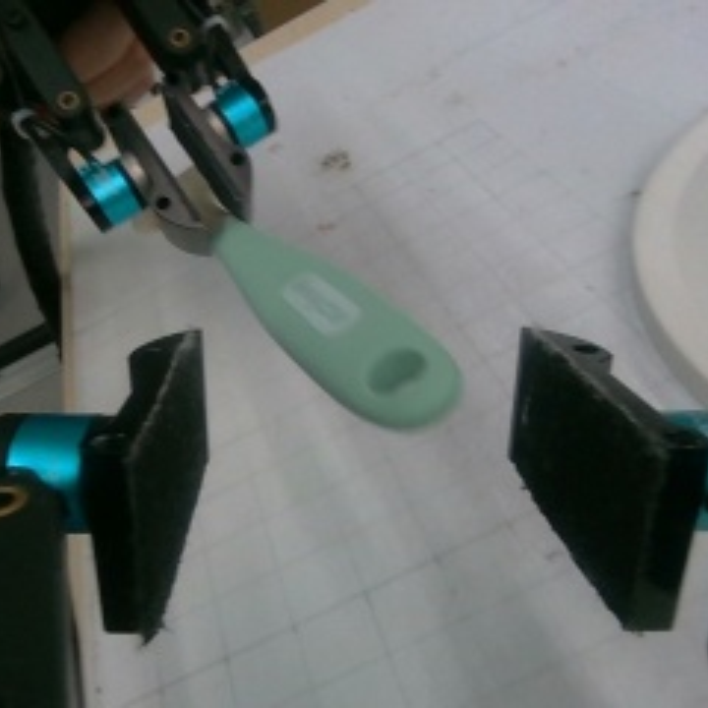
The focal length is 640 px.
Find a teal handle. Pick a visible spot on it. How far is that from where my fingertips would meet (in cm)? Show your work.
Where the fingertips would meet: at (346, 389), depth ≈ 11.2 cm
Teal handle: at (367, 352), depth ≈ 9.1 cm
Forward = object depth - fingertip depth = 9.1 - 11.2 = -2.1 cm
Right of the fingertips ≈ 0.1 cm
Down from the fingertips ≈ -0.6 cm
Distance = √(forward² + right² + down²) = √((-2.1)² + 0.1² + (-0.6)²) = 2.2 cm
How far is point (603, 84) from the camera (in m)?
0.31
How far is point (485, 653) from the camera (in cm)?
17.2
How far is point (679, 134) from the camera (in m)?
0.27
